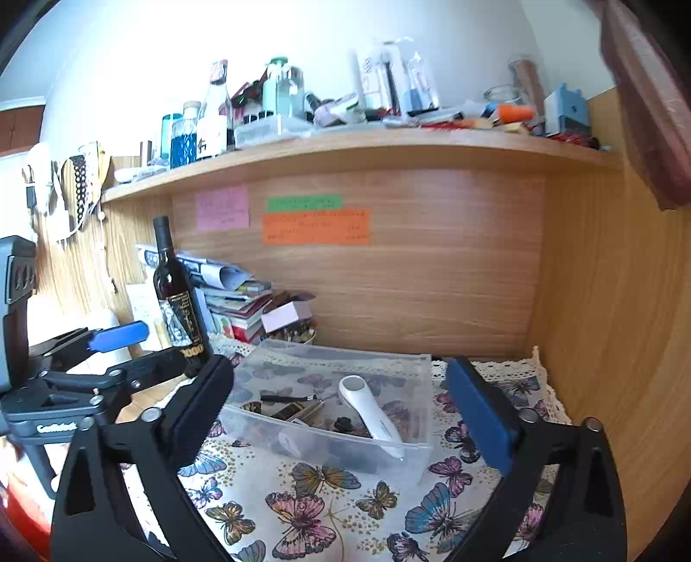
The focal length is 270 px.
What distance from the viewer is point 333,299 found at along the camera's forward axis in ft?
1.646

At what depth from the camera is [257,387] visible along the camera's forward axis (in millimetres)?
392

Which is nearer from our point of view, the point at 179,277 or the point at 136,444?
the point at 136,444

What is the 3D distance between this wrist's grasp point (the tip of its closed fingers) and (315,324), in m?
0.375

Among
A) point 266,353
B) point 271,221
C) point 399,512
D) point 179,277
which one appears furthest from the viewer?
point 271,221

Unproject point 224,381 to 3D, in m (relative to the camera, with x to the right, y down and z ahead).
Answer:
(-0.044, 0.037, 0.092)

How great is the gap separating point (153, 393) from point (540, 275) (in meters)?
0.714

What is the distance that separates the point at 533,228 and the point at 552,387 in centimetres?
26.0

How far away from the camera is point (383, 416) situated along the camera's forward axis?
29.9cm

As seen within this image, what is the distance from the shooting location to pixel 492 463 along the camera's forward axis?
5.8 cm

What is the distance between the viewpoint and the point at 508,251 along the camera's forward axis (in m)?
0.384

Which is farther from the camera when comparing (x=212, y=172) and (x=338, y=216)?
(x=338, y=216)

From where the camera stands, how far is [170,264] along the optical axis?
370 mm

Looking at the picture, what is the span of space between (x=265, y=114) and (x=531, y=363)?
566 millimetres

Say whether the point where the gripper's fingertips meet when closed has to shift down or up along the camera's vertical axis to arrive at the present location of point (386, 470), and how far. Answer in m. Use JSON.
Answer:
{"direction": "down", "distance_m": 0.159}

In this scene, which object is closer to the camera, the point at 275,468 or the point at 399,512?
the point at 399,512

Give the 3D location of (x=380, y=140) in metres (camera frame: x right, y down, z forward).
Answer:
(0.035, -0.123, 0.199)

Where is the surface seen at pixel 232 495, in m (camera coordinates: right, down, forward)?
(-0.117, 0.228, 0.207)

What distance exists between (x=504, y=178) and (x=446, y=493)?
0.449 m

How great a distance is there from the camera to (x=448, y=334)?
46.2 centimetres

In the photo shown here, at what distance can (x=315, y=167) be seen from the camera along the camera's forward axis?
1.122 feet

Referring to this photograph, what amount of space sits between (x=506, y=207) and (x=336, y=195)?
29.1 centimetres

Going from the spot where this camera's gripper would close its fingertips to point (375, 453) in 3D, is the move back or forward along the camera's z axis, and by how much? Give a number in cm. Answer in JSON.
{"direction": "forward", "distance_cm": 9.3}

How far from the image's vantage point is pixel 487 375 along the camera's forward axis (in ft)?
1.214

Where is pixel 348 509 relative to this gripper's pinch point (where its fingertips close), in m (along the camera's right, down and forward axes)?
(0.009, 0.190, 0.072)

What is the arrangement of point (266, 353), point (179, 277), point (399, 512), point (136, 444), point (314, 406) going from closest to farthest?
1. point (136, 444)
2. point (399, 512)
3. point (314, 406)
4. point (179, 277)
5. point (266, 353)

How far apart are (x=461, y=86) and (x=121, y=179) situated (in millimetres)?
626
